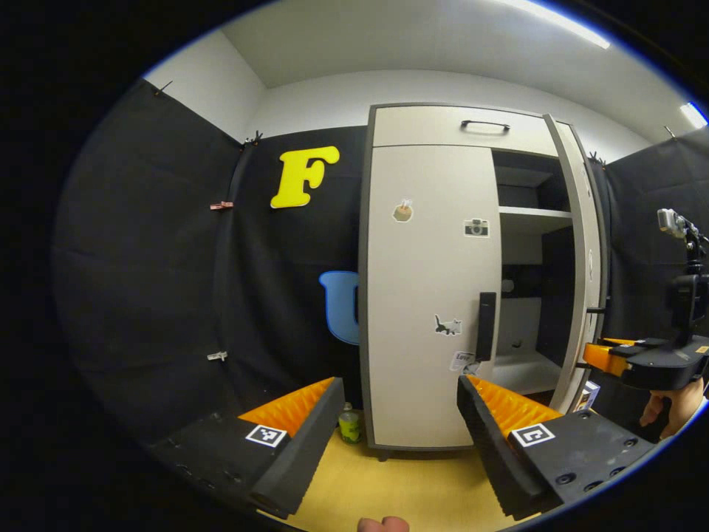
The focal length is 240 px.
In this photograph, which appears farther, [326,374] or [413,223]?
[326,374]

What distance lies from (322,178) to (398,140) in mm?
518

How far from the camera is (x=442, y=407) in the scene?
401mm

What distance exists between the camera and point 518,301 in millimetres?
622

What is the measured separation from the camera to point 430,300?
1.363 feet

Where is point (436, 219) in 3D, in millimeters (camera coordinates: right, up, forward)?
(151, 102, 417)

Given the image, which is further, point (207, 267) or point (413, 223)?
point (207, 267)

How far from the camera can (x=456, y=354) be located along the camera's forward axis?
39.8cm

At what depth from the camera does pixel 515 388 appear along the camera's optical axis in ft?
1.29

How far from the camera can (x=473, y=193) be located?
39.6 centimetres

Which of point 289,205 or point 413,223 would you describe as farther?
point 289,205

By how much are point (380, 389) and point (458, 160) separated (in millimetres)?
573

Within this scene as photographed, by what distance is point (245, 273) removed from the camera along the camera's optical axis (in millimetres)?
945

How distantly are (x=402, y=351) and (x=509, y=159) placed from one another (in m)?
0.55

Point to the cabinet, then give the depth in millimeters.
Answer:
(466,125), 401 millimeters

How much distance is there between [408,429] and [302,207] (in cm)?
91.1

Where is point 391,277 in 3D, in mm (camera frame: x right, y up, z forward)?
(68, -24, 438)

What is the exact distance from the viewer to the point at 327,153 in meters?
0.91
